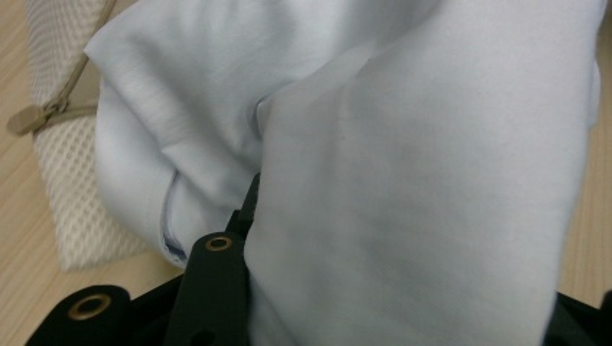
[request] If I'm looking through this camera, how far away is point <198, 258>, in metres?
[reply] 0.075 metres
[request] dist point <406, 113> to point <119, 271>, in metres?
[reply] 0.177 metres
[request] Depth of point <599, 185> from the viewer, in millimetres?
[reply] 190 millimetres
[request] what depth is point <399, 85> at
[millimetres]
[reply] 62 millimetres
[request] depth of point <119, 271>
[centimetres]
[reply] 17.1 centimetres
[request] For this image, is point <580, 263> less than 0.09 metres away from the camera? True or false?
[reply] false
